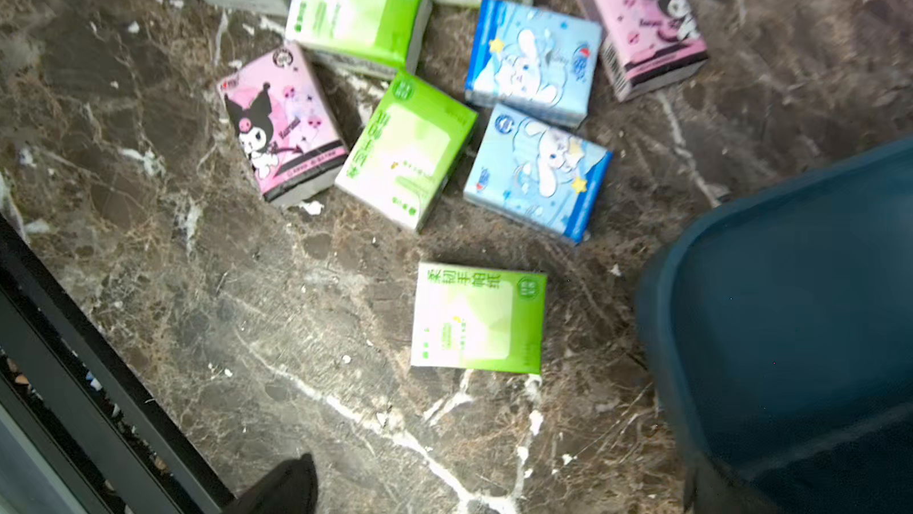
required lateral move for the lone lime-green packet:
left
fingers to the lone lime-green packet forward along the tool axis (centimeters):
11
